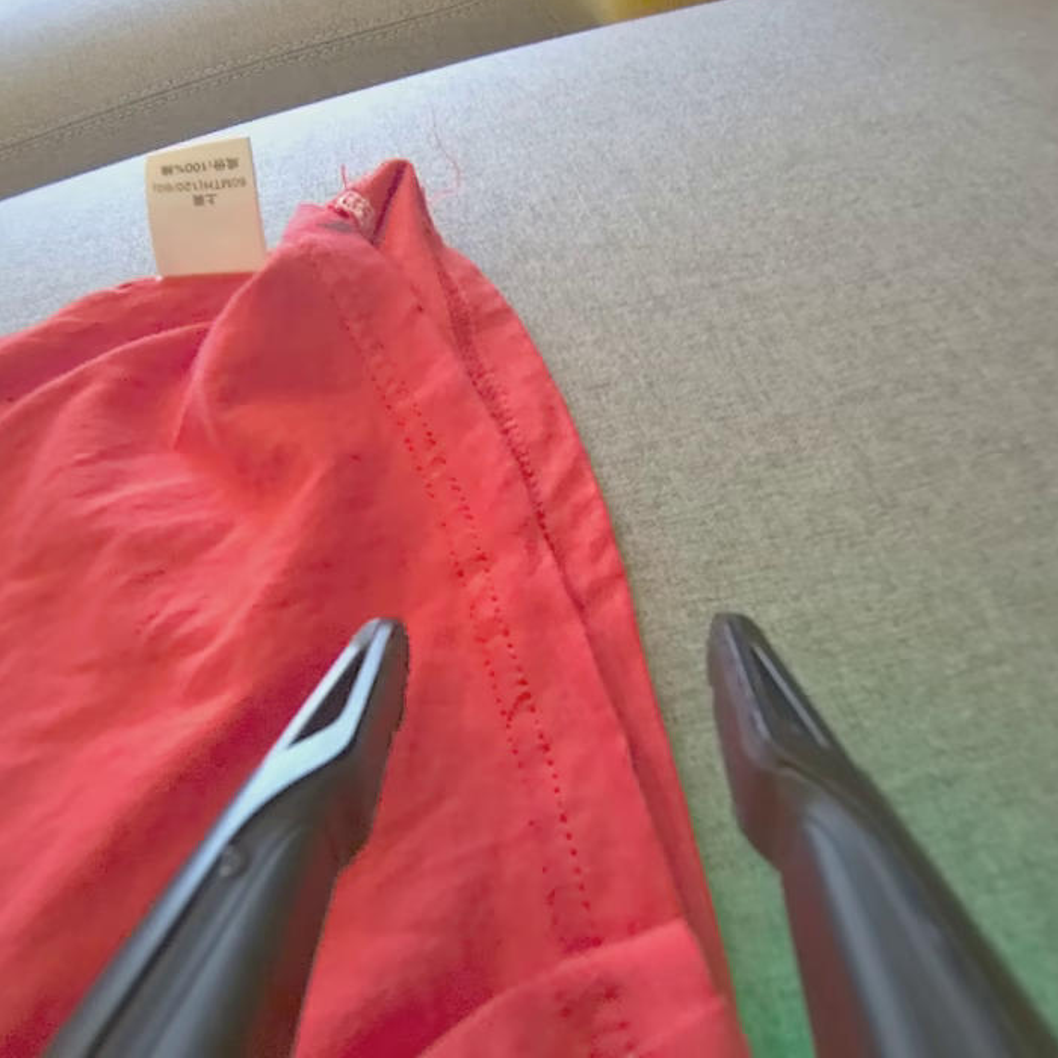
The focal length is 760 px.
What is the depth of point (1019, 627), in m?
0.113
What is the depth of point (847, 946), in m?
0.062
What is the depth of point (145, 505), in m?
0.148
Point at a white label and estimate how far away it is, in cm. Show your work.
Position in the image: (201, 212)
Edges: (148, 217), (259, 202)
Apparent span = √((259 − 148)² + (217 − 202)²) = 112 px
True span ≈ 2.8 cm
Depth = focal length × true span ÷ apparent span = 760 × 2.8 ÷ 112 = 19.0 cm
